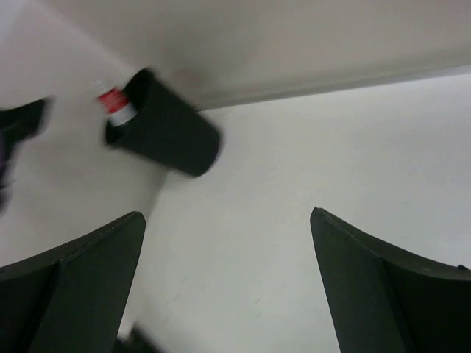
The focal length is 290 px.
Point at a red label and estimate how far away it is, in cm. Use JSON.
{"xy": [115, 101], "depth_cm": 75.9}
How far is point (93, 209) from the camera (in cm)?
92.5
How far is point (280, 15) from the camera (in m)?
0.531
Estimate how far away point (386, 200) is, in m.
0.491
